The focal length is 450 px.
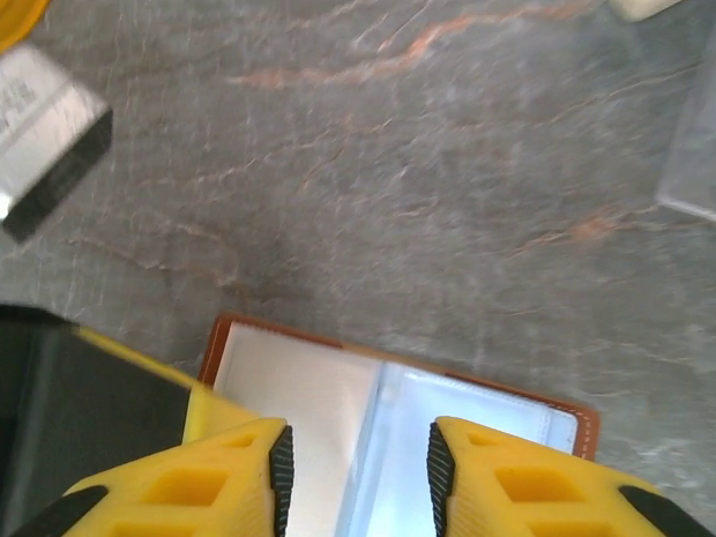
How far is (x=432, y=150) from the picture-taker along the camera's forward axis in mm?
200

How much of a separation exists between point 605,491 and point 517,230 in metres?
0.137

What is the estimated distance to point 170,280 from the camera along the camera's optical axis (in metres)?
0.217

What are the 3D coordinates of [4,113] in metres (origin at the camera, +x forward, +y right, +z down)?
(0.109, -0.086, -0.038)

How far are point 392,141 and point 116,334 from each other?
0.161 metres

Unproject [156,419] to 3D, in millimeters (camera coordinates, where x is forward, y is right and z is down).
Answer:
(106, -48, 36)

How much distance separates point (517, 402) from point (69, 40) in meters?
0.303

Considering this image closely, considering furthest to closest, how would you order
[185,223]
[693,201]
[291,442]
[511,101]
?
[185,223], [511,101], [693,201], [291,442]

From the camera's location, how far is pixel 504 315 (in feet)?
0.596

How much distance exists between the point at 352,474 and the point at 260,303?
0.083 m

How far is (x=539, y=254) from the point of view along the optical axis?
18.3 centimetres

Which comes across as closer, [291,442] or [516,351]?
[291,442]

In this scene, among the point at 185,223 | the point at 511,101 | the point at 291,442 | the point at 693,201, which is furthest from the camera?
the point at 185,223

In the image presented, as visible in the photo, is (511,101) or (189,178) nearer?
(511,101)

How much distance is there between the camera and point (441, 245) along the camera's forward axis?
0.629ft

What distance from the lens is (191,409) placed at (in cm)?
11.1

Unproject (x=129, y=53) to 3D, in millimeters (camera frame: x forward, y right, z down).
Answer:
(246, -125, -118)

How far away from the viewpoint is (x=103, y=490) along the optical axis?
6.3 cm

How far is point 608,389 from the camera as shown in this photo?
0.555ft

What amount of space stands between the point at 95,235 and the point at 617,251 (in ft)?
0.800

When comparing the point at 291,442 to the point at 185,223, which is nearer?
the point at 291,442

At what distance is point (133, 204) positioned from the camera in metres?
0.229

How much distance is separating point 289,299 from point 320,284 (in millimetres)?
16
